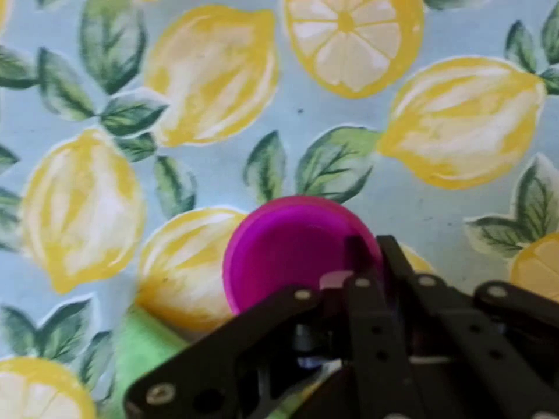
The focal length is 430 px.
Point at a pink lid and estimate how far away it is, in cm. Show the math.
Position in the image: (282, 250)
Edge pixels: (222, 266), (366, 226)
Size in pixels = sqrt((366 - 222)^2 + (266 - 226)^2) = 149 px
True size ≈ 5.8 cm
Depth = focal length * true size / size in pixels = 430 * 5.8 / 149 = 16.7 cm
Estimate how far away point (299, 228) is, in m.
0.18
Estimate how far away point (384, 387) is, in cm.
7.8
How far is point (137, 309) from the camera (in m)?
0.23
